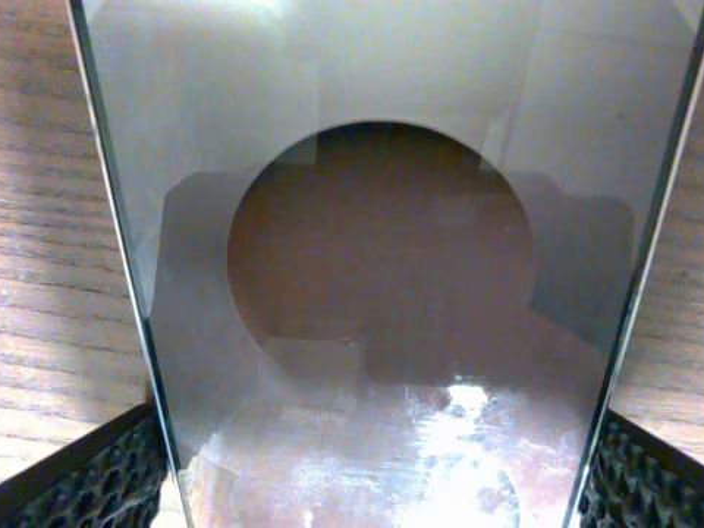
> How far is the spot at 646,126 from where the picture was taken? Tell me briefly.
6.7 centimetres or so.
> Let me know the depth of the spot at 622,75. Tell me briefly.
I'd say 6.4 centimetres.
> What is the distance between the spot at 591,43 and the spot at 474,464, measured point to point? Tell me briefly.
It's about 7.6 centimetres.
